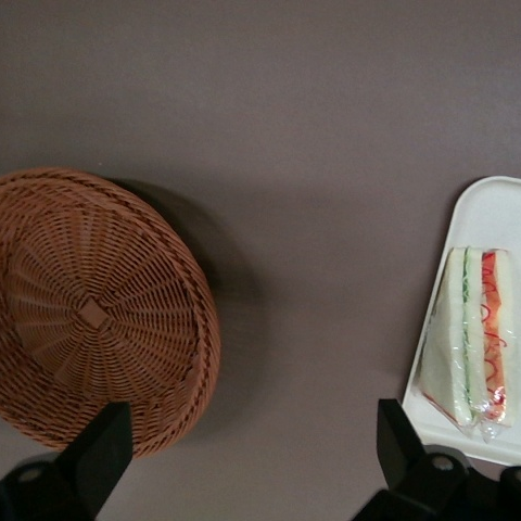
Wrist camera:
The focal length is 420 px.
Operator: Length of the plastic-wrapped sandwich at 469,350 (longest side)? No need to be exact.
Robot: The physical length of the plastic-wrapped sandwich at 469,350 comes to roughly 6 inches.
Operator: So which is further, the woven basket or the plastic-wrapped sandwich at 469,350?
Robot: When the woven basket and the plastic-wrapped sandwich at 469,350 are compared by camera distance, the farther is the woven basket.
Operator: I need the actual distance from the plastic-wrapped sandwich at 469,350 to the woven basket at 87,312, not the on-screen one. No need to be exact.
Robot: The segment joining the plastic-wrapped sandwich at 469,350 and the woven basket at 87,312 has a length of 15 inches.
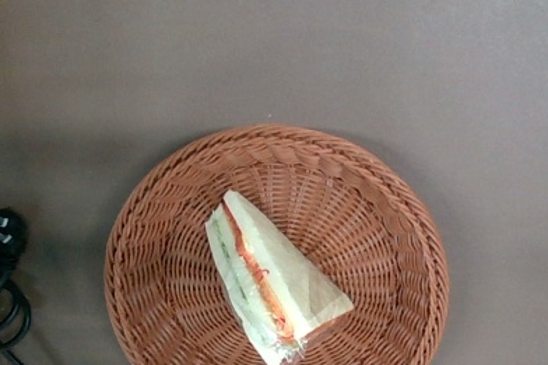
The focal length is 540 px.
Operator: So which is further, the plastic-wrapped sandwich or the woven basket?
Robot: When the plastic-wrapped sandwich and the woven basket are compared by camera distance, the farther is the woven basket.
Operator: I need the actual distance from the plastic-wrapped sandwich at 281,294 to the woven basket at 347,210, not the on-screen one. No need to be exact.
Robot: The segment joining the plastic-wrapped sandwich at 281,294 and the woven basket at 347,210 has a length of 4 inches.
